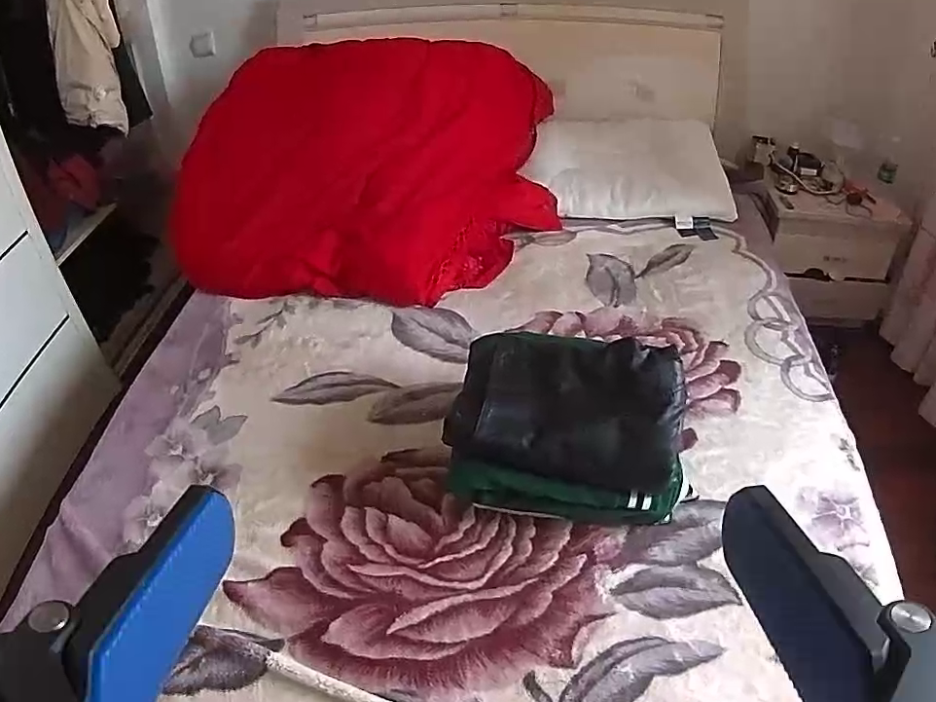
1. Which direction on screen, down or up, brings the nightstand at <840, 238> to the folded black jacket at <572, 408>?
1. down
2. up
1
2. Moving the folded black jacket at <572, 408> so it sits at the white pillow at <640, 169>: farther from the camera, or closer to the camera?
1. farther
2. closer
1
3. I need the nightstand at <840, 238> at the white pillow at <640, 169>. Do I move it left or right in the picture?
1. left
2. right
1
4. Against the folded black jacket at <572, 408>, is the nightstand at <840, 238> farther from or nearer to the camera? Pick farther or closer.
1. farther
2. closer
1
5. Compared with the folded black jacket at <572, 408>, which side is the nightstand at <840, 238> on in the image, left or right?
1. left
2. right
2
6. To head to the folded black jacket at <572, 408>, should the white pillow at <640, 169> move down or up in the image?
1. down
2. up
1
